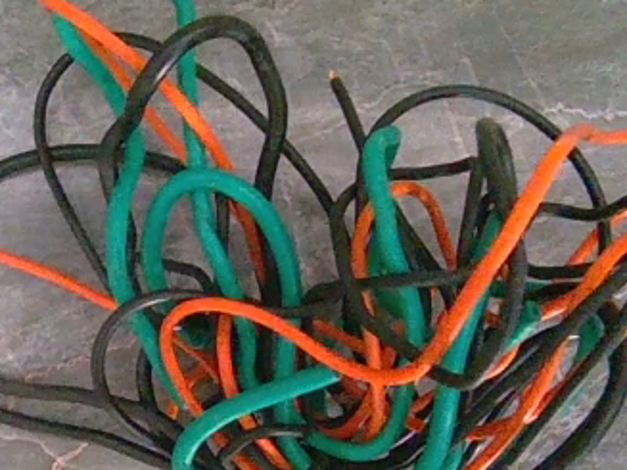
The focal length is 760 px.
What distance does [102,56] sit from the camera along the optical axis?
0.12 metres

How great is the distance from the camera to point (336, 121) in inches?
5.64

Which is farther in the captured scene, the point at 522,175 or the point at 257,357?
the point at 522,175

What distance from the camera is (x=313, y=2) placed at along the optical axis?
142 millimetres

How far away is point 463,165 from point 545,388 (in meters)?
0.05

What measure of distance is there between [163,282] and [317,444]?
35 millimetres

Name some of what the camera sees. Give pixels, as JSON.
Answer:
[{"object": "cables", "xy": [355, 344]}]

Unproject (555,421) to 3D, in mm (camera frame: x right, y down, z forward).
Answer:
(47, 37, 154)

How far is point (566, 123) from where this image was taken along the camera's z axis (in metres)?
0.16

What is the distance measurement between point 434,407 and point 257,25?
0.07m

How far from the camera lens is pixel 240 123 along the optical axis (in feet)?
0.45

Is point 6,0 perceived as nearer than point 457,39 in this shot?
Yes

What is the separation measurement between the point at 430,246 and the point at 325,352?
4.8 cm

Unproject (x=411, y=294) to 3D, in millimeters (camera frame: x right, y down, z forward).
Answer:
(13, 8, 105)

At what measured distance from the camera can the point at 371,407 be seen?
0.376 feet

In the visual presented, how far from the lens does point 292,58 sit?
141 mm

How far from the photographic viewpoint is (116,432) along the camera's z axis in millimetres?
130
